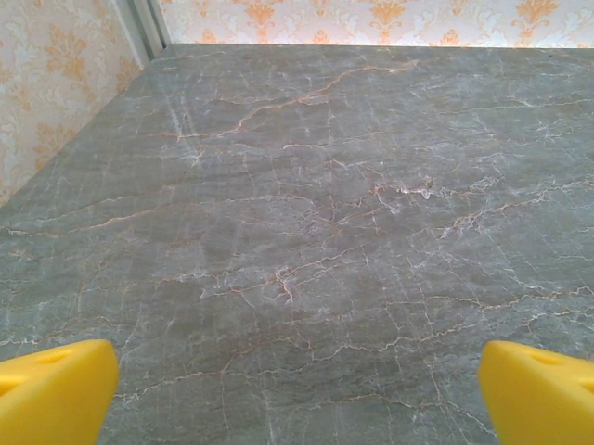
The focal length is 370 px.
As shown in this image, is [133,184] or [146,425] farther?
[133,184]

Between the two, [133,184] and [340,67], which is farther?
[340,67]

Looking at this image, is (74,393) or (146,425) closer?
(74,393)

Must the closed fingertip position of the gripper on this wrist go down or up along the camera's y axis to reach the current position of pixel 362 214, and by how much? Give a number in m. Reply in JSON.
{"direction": "up", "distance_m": 0.040}

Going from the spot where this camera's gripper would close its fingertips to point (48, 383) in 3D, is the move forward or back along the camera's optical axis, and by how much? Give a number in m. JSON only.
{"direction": "back", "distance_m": 0.023}

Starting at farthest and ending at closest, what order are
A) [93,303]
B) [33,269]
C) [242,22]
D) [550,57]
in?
[242,22], [550,57], [33,269], [93,303]

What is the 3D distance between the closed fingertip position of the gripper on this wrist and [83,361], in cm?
5.0

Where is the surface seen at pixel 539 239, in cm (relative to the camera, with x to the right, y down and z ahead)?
(13.9, 0.9, 20.3)

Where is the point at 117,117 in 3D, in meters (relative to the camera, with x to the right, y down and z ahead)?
(-0.162, -0.098, 0.336)

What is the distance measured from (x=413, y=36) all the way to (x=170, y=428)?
0.420 m

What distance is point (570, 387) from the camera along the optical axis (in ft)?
0.218

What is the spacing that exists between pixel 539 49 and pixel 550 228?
0.769 feet

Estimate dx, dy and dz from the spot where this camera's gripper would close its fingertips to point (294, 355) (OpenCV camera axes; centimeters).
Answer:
(0.0, 2.8, 8.0)

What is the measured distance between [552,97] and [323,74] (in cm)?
19.5

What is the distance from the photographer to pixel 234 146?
11.34 inches

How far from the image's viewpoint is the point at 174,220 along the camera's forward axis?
0.241 m

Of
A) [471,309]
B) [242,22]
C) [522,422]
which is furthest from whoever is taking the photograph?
[242,22]

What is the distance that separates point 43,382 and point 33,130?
13.95 inches

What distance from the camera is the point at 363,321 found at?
18.1cm

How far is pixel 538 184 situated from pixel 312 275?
0.521ft

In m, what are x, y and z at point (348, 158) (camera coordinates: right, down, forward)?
(0.041, -0.048, 0.266)

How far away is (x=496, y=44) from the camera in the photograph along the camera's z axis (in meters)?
0.379

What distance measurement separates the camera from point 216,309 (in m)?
0.194

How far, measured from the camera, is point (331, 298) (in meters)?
0.191

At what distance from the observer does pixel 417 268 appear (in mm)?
199

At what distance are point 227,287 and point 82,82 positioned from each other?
1.060 ft

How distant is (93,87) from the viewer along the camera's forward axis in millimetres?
400
